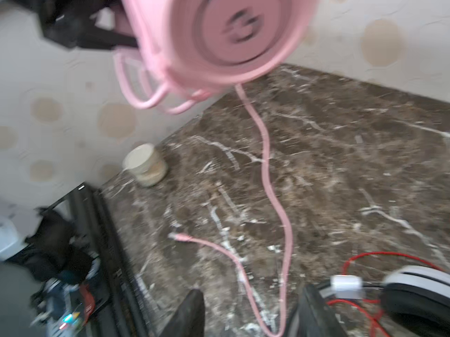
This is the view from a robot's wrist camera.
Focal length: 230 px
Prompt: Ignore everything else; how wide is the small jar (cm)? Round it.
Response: 10 cm

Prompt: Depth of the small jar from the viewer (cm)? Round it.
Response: 56 cm

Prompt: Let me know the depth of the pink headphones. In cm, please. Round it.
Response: 12 cm

